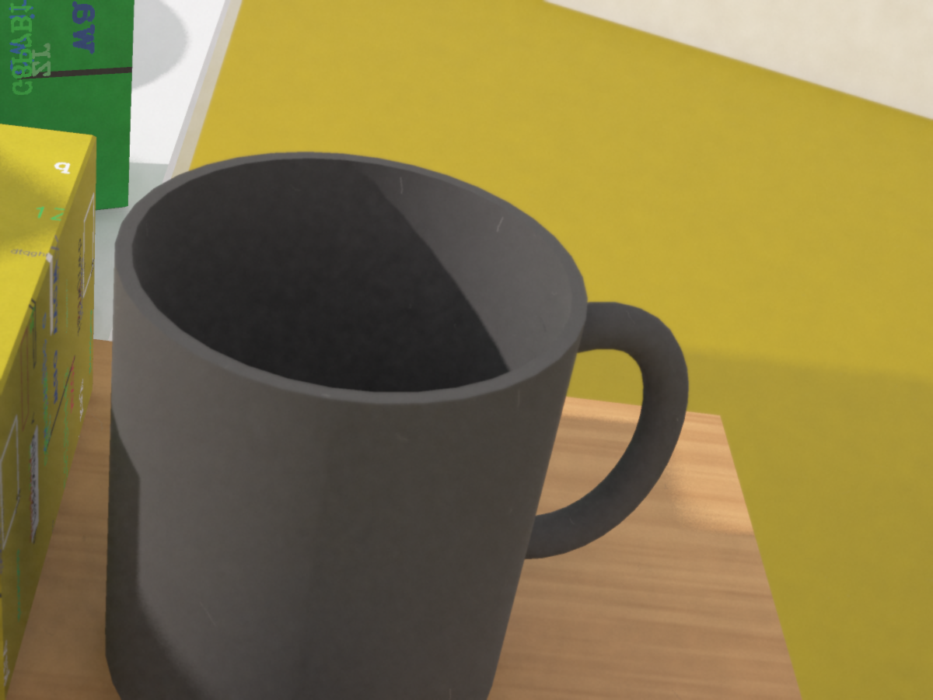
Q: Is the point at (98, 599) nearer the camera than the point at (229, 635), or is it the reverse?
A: Out of the point at (98, 599) and the point at (229, 635), closest to the camera is the point at (229, 635).
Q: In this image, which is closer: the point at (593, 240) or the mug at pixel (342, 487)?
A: When the point at (593, 240) and the mug at pixel (342, 487) are compared by distance to the camera, the closer is the mug at pixel (342, 487).
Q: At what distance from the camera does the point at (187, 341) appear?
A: In this image, the depth of the point at (187, 341) is roughly 0.226m.
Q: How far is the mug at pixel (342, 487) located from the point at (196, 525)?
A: The straight-line distance between the mug at pixel (342, 487) and the point at (196, 525) is 0.031m.
